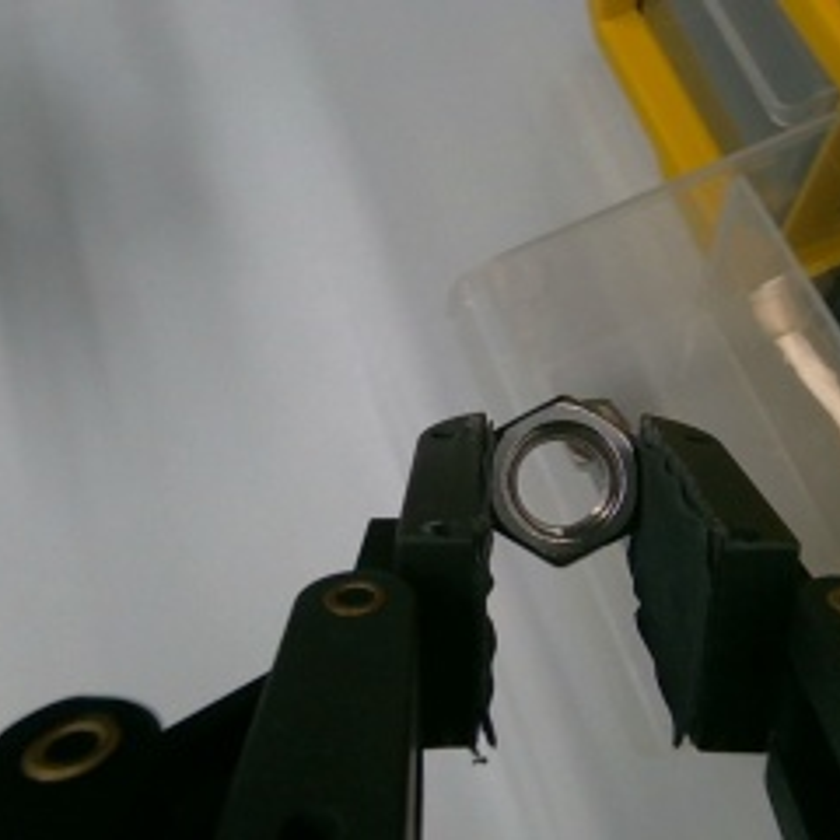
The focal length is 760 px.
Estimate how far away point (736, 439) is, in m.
0.267
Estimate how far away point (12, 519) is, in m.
0.290
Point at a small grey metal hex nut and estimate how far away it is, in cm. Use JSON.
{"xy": [582, 425], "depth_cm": 9.5}
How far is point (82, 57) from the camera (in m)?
0.354
